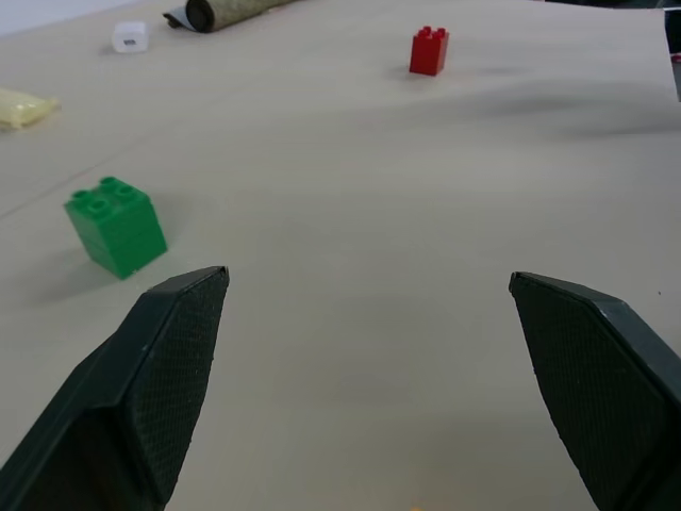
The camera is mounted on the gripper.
- check: width of the red cube at (x=428, y=49) < 0.6 inches? Reply YES or NO.
- NO
- Depth reading at the green cube at (x=115, y=226)? [inches]
- 8.2 inches
- Please give distance of the red cube at (x=428, y=49) from the green cube at (x=115, y=226). [inches]
- 14.1 inches
